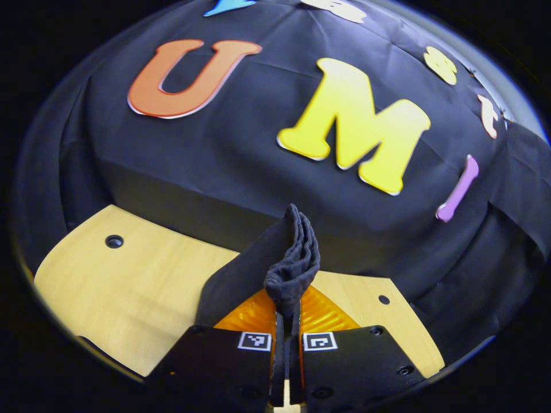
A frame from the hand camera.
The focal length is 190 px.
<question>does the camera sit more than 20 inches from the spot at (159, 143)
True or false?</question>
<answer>False</answer>
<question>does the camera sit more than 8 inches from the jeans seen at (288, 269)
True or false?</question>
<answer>False</answer>
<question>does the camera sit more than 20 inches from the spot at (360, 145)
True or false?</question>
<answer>False</answer>
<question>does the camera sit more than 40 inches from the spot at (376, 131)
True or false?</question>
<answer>False</answer>
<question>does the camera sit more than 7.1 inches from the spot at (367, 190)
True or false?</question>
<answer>True</answer>
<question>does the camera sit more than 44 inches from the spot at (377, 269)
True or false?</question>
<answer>False</answer>
